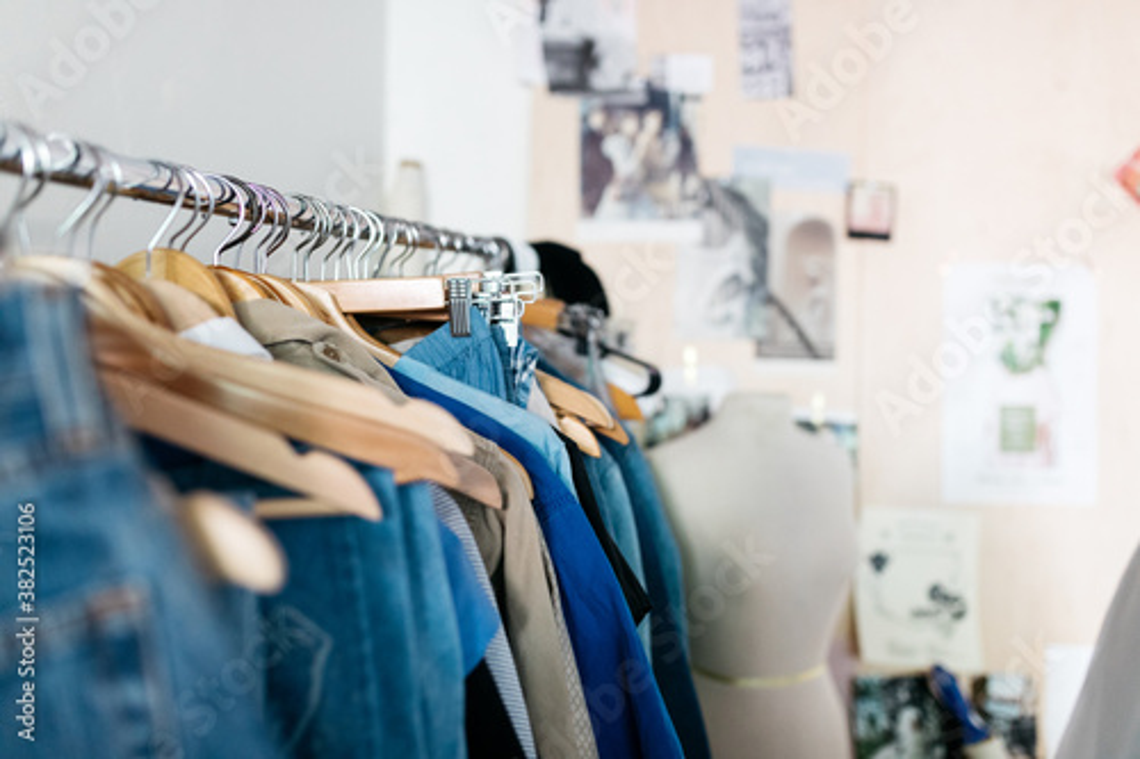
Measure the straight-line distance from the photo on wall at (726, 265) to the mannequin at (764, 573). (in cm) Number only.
77
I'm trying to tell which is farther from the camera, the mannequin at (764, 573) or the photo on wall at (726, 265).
photo on wall
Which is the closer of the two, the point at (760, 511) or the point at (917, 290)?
point at (760, 511)
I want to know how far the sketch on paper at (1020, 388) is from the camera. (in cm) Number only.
262
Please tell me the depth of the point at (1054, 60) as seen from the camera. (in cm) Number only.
259
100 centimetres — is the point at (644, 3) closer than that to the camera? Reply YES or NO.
NO.
